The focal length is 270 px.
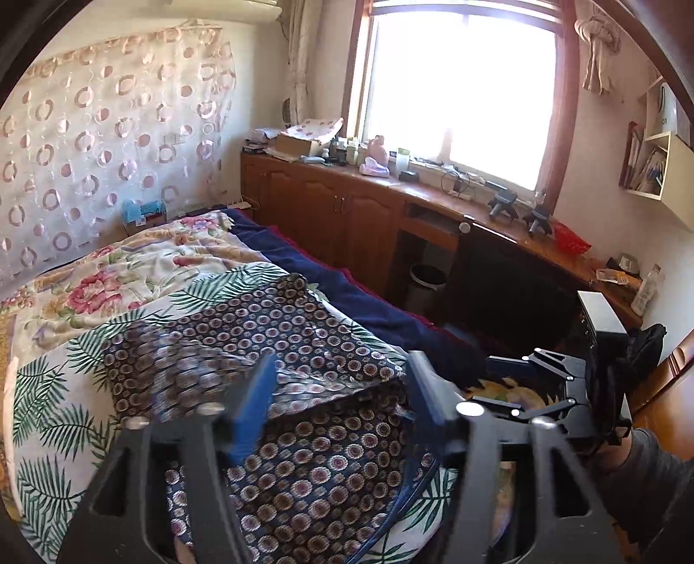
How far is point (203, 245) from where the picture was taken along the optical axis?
1.068 meters

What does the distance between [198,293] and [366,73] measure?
1967 millimetres

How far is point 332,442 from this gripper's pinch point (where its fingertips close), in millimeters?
143

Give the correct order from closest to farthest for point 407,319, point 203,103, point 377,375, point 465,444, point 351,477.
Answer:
point 465,444, point 351,477, point 377,375, point 407,319, point 203,103

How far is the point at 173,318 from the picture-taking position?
0.346 metres

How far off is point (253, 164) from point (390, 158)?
1071mm

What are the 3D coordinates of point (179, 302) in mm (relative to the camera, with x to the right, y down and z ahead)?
(-258, 18, 376)

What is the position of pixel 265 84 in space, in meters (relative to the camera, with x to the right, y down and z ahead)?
(-0.634, -1.771, 1.721)

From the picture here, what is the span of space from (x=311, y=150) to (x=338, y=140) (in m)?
0.256

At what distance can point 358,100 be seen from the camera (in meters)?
1.614

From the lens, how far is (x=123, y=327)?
31.0 centimetres

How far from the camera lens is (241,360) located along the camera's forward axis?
0.284 metres

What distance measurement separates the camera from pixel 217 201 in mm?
1978

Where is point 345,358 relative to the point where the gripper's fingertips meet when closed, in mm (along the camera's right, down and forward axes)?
(6, 46, 186)

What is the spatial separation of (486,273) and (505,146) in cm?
107.8

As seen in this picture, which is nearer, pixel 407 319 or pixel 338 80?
pixel 407 319

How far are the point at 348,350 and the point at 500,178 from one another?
154.7 cm

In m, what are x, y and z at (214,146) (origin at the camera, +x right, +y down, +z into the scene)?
(-0.980, -1.135, 1.717)

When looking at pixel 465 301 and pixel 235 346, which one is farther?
pixel 465 301

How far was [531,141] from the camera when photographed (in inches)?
42.88

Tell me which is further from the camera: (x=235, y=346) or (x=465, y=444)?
(x=235, y=346)

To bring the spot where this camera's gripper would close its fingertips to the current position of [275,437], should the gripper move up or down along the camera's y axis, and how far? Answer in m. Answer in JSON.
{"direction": "down", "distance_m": 0.102}

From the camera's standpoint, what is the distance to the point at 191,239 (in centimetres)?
108.9

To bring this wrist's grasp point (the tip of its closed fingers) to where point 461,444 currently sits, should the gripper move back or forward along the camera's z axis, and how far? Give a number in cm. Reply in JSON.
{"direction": "back", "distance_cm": 6.9}

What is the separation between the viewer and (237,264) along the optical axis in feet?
3.179

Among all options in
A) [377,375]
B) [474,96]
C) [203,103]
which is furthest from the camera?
[203,103]

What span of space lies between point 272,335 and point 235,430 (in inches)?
11.10
